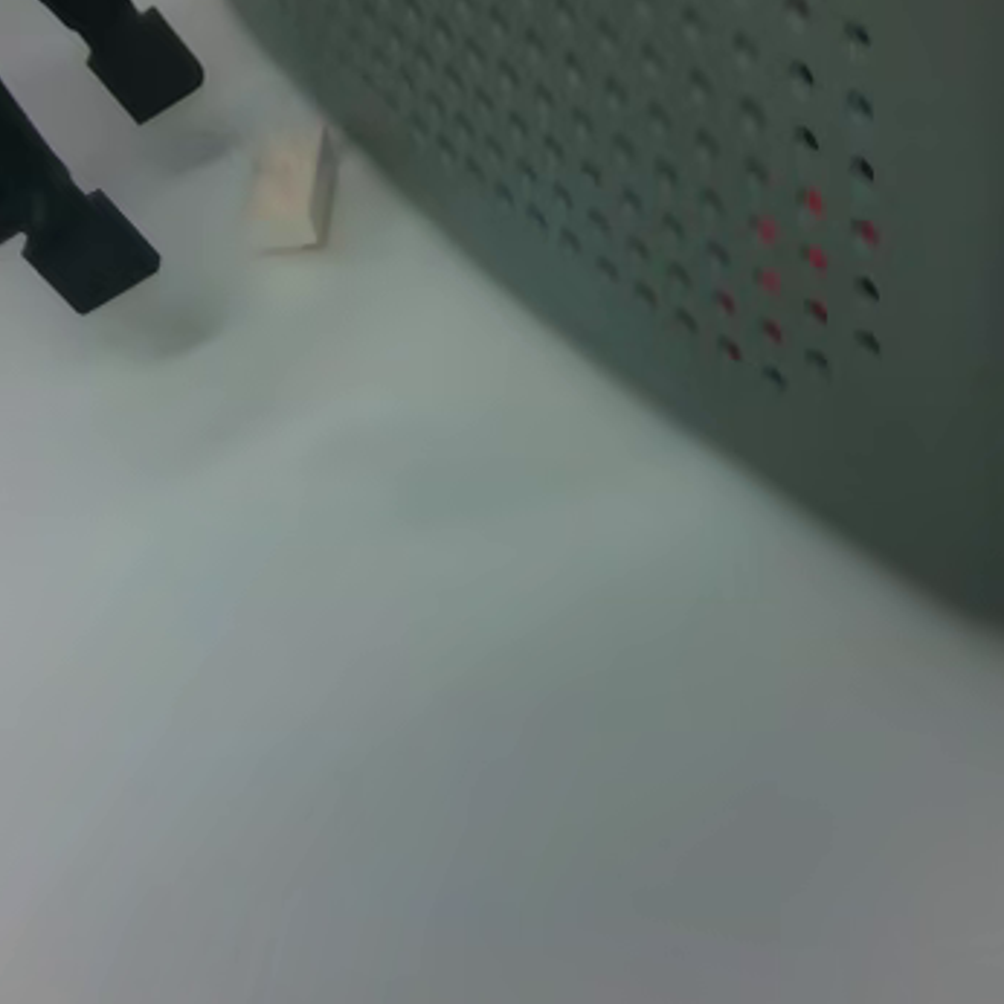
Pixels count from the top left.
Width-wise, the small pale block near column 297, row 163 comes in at 1.8 cm.
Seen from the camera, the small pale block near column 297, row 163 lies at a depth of 39.4 cm.
